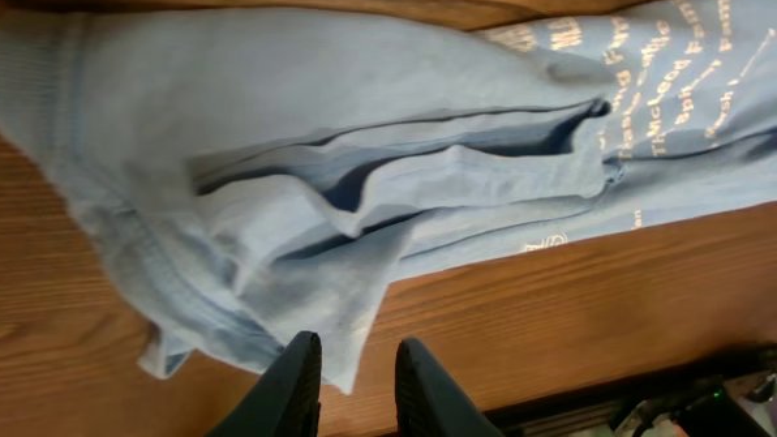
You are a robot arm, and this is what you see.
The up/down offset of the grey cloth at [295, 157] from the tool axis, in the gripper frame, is 0.6 inches up.
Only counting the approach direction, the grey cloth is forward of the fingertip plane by 3.5 inches.
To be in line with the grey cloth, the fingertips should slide 1.0 inches to the left.
